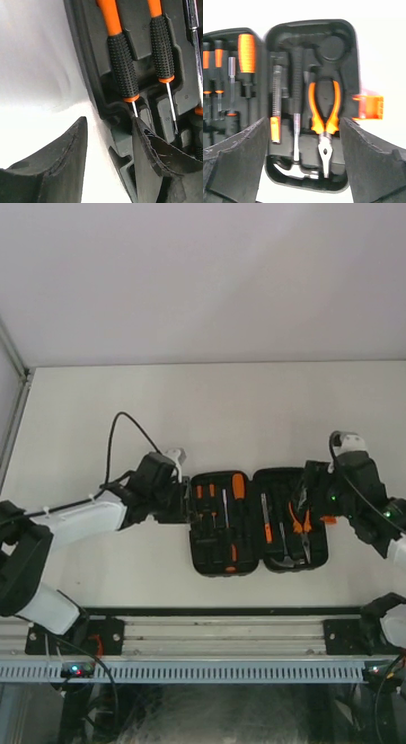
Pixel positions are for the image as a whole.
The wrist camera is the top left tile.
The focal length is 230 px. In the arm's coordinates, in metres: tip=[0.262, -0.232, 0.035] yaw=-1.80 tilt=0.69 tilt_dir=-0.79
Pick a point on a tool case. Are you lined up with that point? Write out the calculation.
Tool case: pixel (136, 31)
Spot straight below the gripper: (109, 122)
Offset right in the picture ≈ 0.018 m
Offset up in the picture ≈ 0.058 m
Picture right, in the arm's axes = (cos(yaw), sin(yaw)) = (cos(-1.80), sin(-1.80)) = (-0.227, -0.974)
Picture up, in the arm's axes = (-sin(yaw), cos(yaw)) = (0.974, -0.227)
Move = offset right * picture right + offset up * picture up = 0.018 * (-0.227, -0.974) + 0.058 * (0.974, -0.227) = (0.052, -0.031) m
New position = tip + move = (0.262, -0.232) + (0.052, -0.031) = (0.314, -0.263) m
Distance to move = sqrt(0.052^2 + (-0.031)^2) = 0.061 m
Lined up (within 0.02 m)? 0.061 >= 0.02, so no
